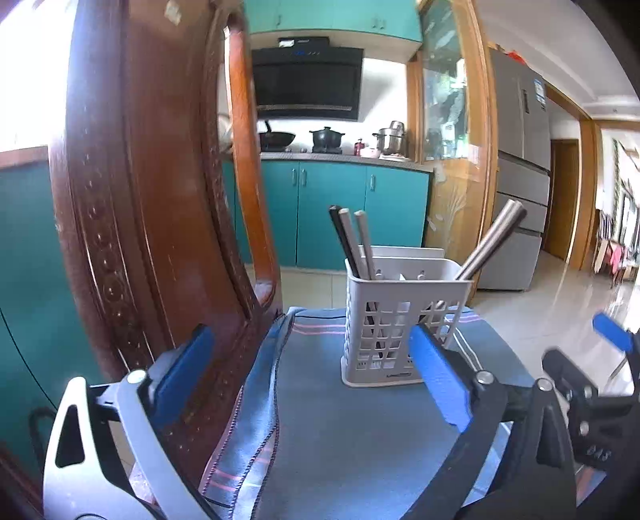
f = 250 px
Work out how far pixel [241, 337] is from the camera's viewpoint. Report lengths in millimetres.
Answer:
Close to 234 millimetres.
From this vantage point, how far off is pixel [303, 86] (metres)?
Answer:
I'd say 1.541 metres.
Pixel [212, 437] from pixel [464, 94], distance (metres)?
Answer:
Roughly 1.533 metres.
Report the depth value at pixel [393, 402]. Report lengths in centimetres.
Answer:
It's 25.1 centimetres away.
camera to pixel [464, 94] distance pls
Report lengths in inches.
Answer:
34.7 inches.
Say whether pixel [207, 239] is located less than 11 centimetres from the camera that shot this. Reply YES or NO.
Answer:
NO
